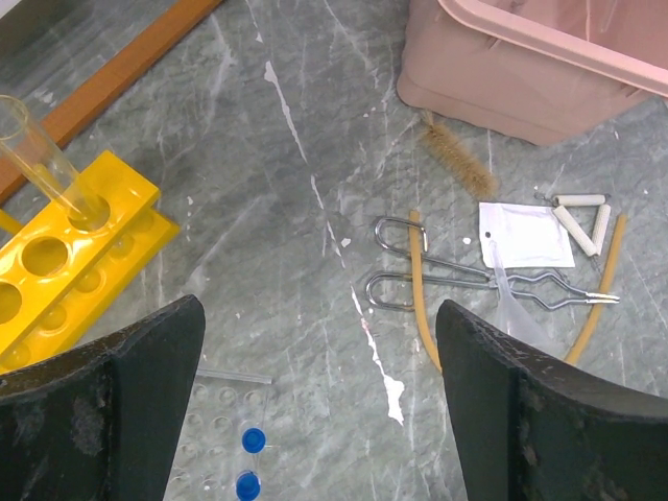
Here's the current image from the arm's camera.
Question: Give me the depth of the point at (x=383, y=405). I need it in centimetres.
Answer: 35.3 centimetres

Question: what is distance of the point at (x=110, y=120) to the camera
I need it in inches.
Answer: 14.0 inches

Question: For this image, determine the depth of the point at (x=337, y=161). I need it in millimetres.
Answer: 393 millimetres

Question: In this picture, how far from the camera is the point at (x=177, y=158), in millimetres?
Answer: 362 millimetres

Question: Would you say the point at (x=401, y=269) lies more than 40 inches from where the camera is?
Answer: Nope

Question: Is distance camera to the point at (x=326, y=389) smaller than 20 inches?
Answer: Yep

